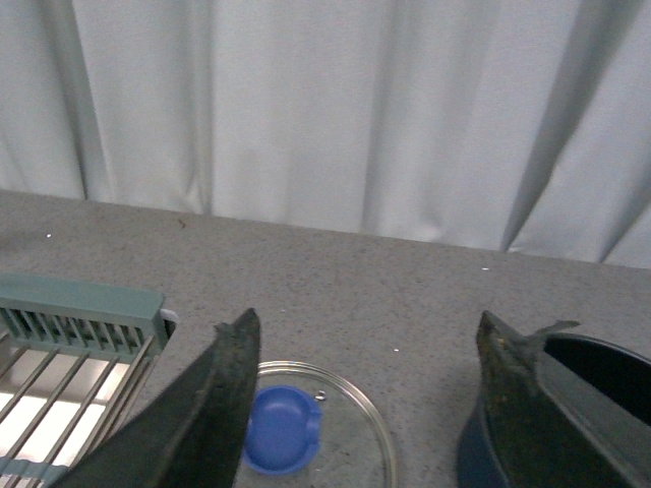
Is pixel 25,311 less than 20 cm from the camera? no
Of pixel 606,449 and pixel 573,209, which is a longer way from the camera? pixel 573,209
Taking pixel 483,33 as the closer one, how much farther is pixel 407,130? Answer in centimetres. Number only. 7.6
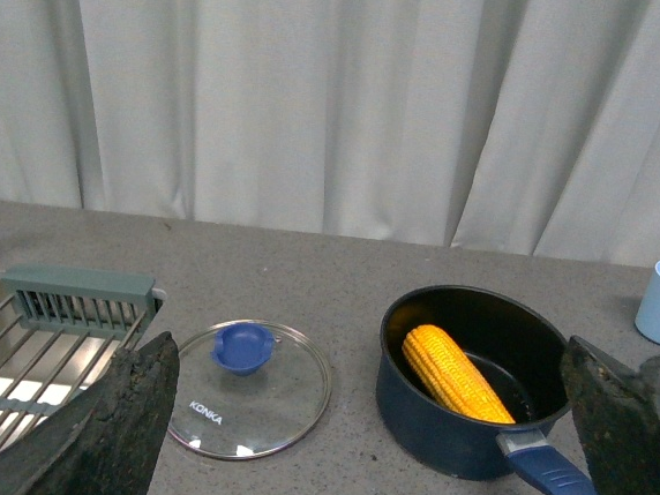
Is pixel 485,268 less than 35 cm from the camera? no
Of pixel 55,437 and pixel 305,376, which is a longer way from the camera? pixel 305,376
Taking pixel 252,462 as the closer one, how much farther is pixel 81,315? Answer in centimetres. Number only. 22.8
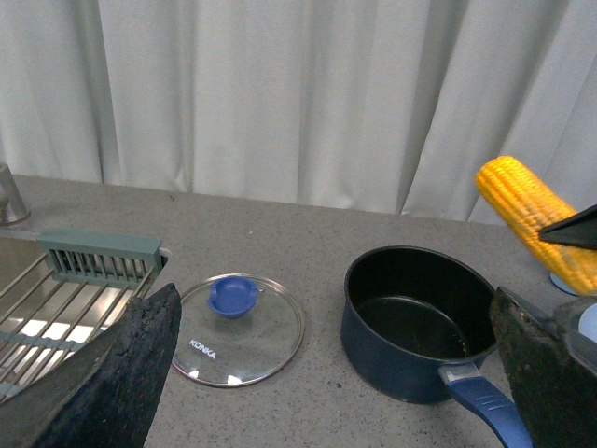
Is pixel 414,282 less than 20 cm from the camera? no
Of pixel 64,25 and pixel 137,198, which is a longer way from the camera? pixel 137,198
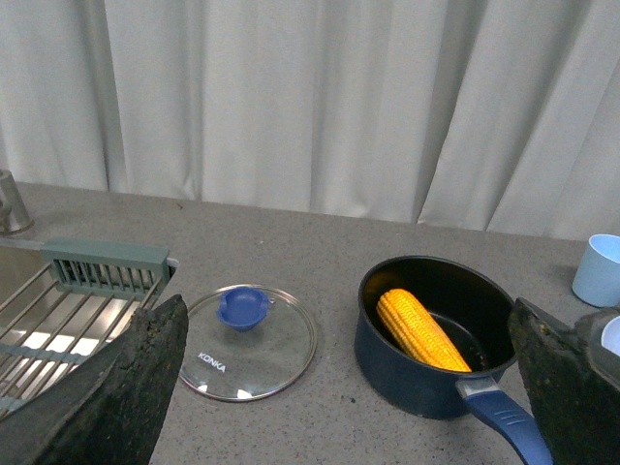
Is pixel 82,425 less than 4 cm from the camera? no
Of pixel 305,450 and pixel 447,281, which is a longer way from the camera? pixel 447,281
